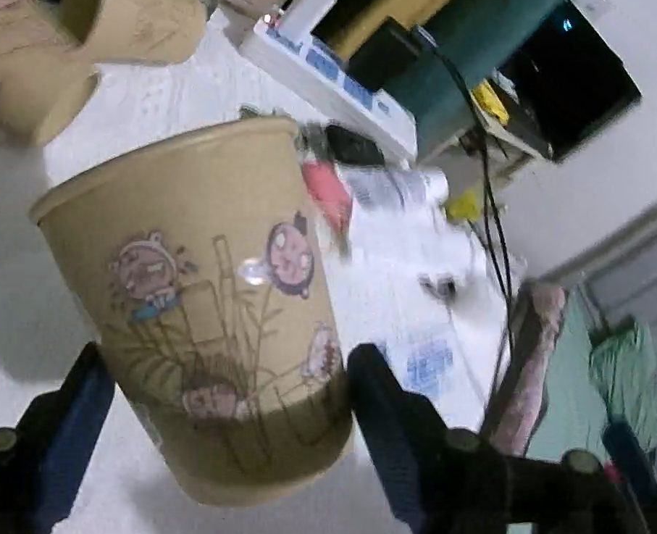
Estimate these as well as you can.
Q1. The held cup near (204, 314) or the surface at (581, 142), which one's closer?
A1. The held cup near (204, 314) is nearer the lens.

Q2. Tell which is farther away: the surface at (316, 142) or the surface at (325, 353).
A2. I'd go with the surface at (316, 142).

Q3. Does the surface at (271, 281) appear deeper in the image than the surface at (471, 209)? True or false?
A3. False.

Q4. Is the camera closer to the surface at (458, 297) than to the surface at (29, 470)? True or false?
A4. False.

Q5. Checking: how far is the held cup near (204, 314) from the surface at (471, 209) (inches)?
A5. Looks like 69.5 inches.

